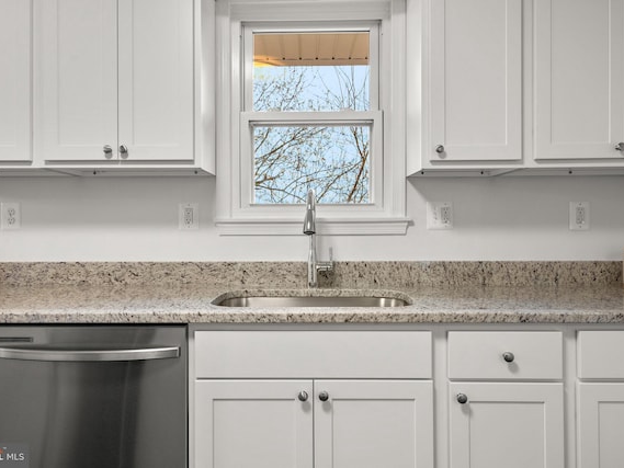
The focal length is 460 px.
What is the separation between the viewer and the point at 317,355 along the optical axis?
144cm

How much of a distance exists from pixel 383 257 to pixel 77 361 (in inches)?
50.7

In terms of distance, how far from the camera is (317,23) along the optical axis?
2136 mm

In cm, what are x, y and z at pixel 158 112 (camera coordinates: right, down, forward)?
(-59, -47, 173)

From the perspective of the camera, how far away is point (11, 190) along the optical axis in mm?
2055

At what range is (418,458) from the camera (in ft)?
4.73

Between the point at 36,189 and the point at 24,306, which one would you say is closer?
the point at 24,306

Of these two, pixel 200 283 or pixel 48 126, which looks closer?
pixel 48 126

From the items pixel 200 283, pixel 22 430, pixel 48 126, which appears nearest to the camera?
pixel 22 430

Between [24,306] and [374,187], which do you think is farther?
[374,187]

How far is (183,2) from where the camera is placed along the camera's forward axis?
172cm

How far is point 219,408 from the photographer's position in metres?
1.44

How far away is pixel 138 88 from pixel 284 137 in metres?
0.68

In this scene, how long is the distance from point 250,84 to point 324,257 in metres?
0.88

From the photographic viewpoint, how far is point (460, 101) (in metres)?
1.74

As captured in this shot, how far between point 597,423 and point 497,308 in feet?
1.52

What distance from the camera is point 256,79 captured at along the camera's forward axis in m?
2.16

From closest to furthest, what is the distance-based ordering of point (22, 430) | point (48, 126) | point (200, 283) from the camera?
point (22, 430), point (48, 126), point (200, 283)

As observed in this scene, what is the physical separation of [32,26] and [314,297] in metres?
1.55

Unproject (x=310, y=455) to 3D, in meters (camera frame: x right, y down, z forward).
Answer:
(0.00, 0.69, 1.43)

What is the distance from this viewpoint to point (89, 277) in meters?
2.04

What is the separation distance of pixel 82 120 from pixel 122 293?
2.26 feet

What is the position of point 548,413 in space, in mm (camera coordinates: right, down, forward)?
(739, 562, 1439)
